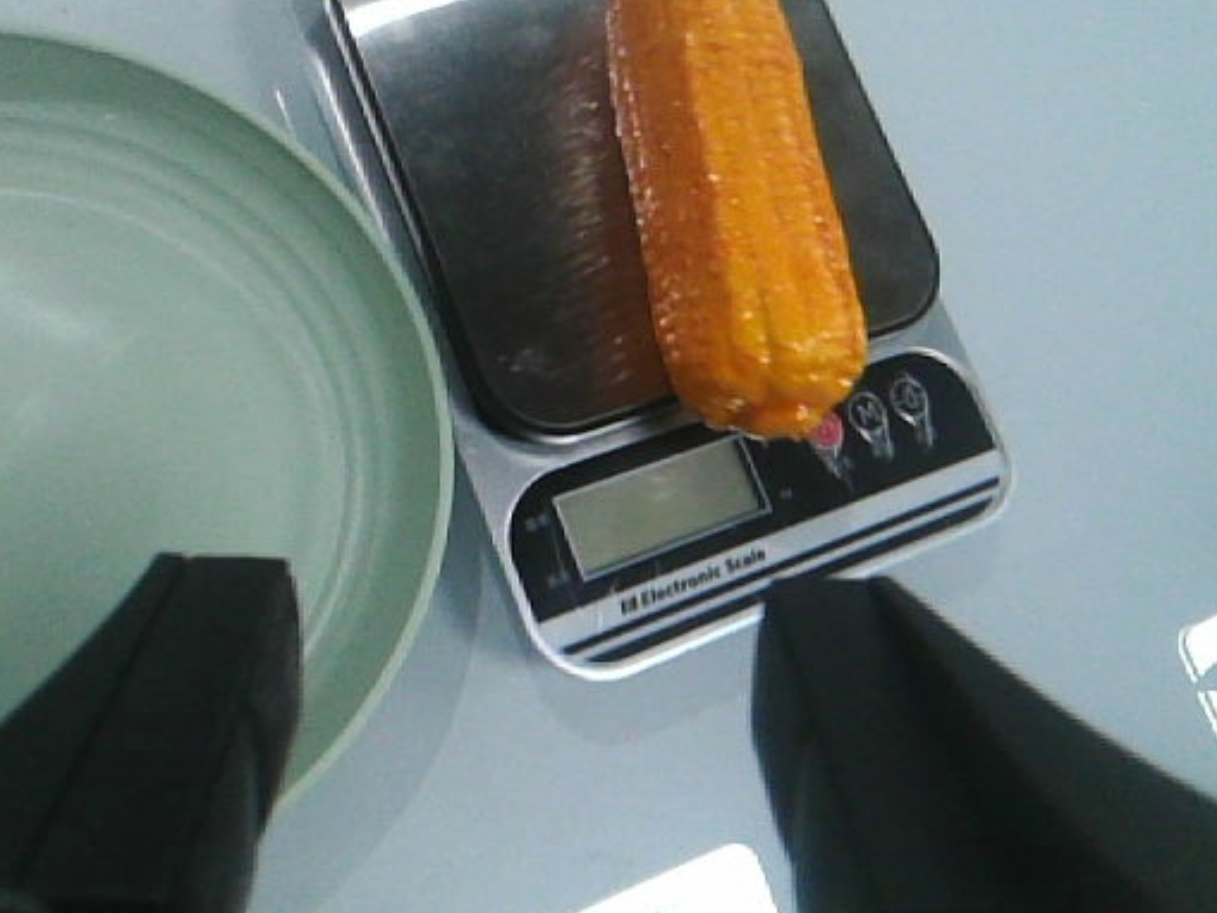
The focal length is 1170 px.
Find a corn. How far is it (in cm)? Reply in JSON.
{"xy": [744, 244], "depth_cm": 25.6}
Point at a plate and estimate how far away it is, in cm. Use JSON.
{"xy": [96, 331], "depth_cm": 27.5}
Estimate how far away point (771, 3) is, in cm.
28.3
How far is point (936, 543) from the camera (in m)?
0.31
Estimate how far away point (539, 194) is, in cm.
28.6
